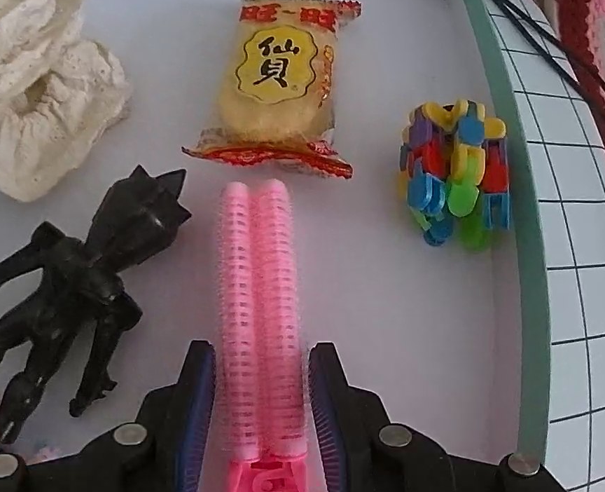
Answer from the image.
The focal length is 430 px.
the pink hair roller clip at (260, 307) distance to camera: 12.0cm
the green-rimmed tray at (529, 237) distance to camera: 12.8cm
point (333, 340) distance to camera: 13.9cm
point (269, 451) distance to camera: 11.2cm
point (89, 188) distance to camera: 15.5cm
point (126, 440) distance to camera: 7.4cm
